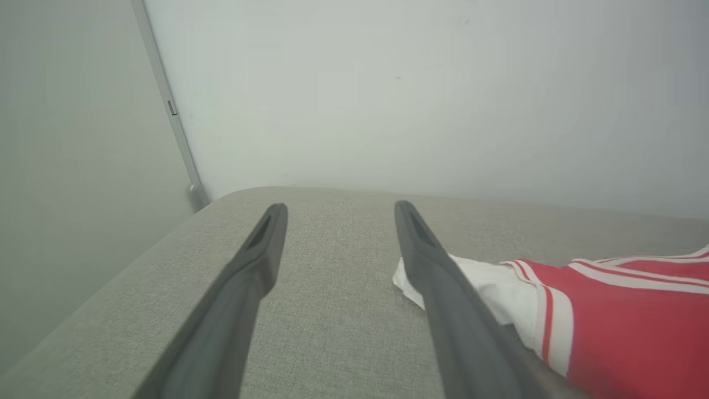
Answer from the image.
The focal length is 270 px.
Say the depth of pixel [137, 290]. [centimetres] approx. 28.2 cm
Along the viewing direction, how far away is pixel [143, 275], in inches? approx. 11.9 in
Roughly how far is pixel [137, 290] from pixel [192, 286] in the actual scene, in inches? approx. 2.5 in
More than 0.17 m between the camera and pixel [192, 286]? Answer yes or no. yes
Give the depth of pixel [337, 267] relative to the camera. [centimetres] approx. 28.8 cm
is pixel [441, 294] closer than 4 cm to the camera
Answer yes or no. no
